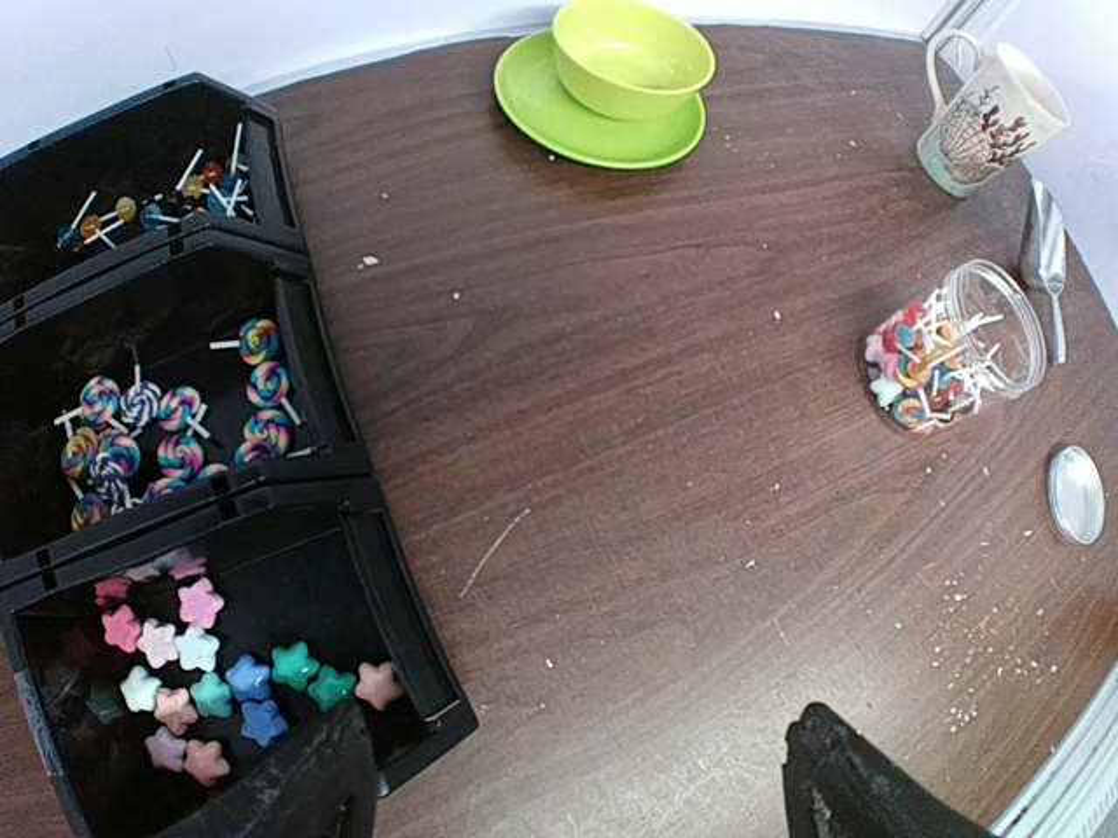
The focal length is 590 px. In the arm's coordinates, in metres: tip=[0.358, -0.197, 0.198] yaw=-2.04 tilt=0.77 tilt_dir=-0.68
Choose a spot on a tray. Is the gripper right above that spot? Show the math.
Tray: pixel (350, 463)
Spot straight below the gripper: (501, 668)
Error right in the image ≈ -0.071 m
Error up in the image ≈ 0.085 m
Image right, in the arm's axes = (cos(yaw), sin(yaw)) = (cos(-2.04), sin(-2.04)) = (-0.452, -0.892)
Image up, in the arm's axes = (-sin(yaw), cos(yaw)) = (0.892, -0.452)
Move = error right × image right + error up × image up = -0.071 × (-0.452, -0.892) + 0.085 × (0.892, -0.452) = (0.108, 0.025) m
Goal = tip + move = (0.358, -0.197) + (0.108, 0.025) = (0.466, -0.172) m
Length of the move = √(0.108² + 0.025²) = 0.111 m
Lined up (within 0.02 m)? 0.111 ≥ 0.02, so no
